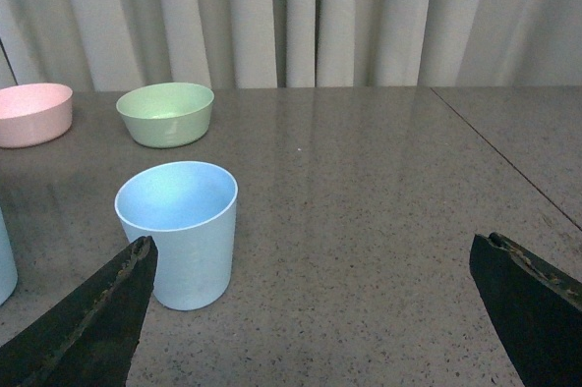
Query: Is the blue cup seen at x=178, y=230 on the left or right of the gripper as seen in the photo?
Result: left
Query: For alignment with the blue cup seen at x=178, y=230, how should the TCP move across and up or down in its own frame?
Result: left by 6.0 centimeters; down by 7.5 centimeters
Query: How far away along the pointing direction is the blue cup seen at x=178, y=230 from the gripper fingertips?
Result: 9.2 centimeters
